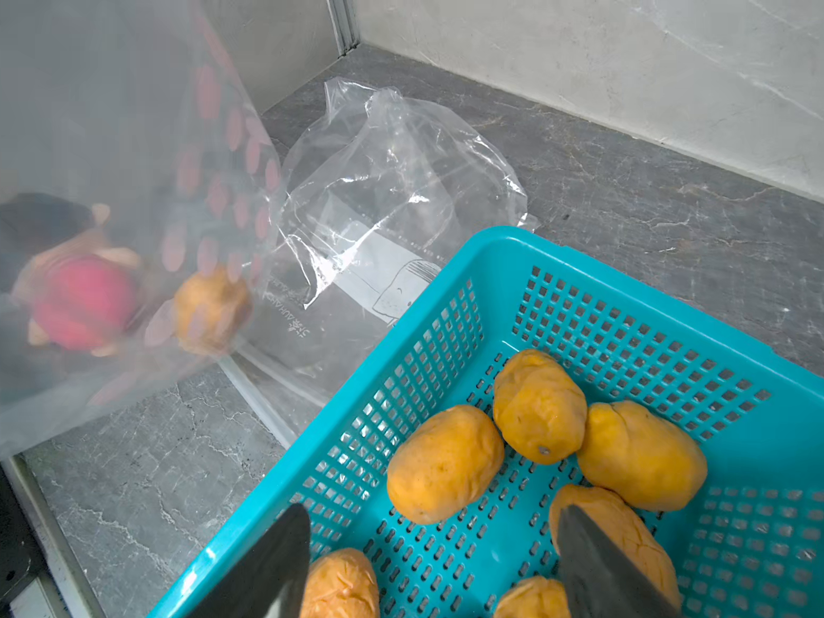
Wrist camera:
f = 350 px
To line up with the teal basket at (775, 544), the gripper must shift right.
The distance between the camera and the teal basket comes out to 198 millimetres.
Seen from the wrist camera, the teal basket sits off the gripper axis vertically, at 106 millimetres down.
